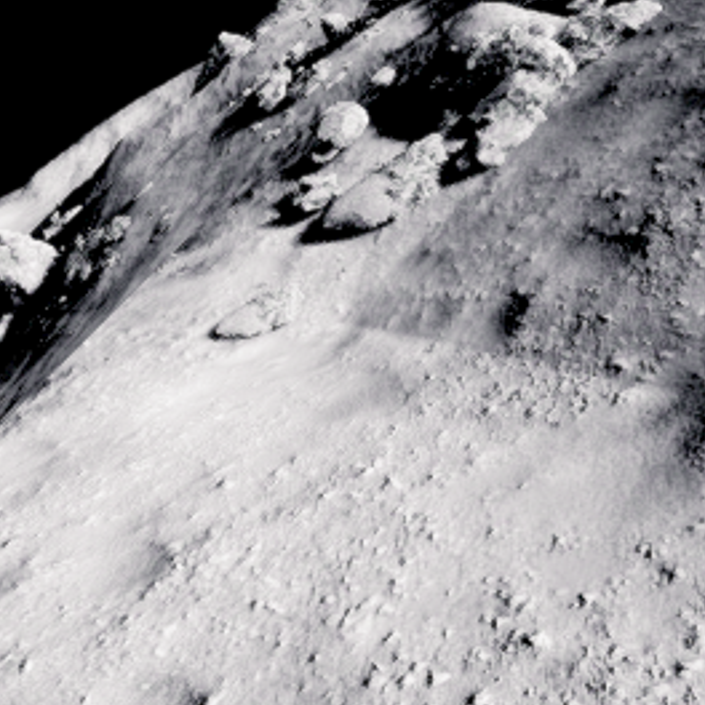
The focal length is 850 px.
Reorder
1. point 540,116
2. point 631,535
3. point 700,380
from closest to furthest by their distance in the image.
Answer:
point 631,535 < point 700,380 < point 540,116

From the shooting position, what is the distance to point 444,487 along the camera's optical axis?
522 cm

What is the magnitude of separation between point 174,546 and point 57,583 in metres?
0.74

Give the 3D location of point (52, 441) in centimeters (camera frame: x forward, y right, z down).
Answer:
(789, -275, 77)

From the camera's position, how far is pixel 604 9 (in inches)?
431

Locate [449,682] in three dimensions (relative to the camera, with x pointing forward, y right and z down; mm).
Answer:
(3806, 361, 1254)

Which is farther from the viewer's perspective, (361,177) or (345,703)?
(361,177)

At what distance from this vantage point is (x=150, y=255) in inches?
1208

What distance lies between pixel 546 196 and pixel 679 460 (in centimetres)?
433

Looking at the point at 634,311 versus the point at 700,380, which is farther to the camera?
the point at 634,311

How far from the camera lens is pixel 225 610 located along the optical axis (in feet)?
15.9

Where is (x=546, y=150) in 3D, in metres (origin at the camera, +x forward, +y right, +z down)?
(9.33, 2.10, -2.24)

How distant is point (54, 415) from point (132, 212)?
29135 millimetres

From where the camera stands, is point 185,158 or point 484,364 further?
point 185,158

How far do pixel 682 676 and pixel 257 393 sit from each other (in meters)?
4.84

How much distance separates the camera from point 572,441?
5156 mm

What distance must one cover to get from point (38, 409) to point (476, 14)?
8.41 metres

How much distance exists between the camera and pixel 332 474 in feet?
19.4

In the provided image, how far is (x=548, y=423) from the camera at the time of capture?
546 centimetres

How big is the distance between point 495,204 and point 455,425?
3.85 m

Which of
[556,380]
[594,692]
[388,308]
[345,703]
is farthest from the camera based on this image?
[388,308]

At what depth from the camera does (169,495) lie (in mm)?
6279

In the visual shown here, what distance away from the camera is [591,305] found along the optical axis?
6469 millimetres
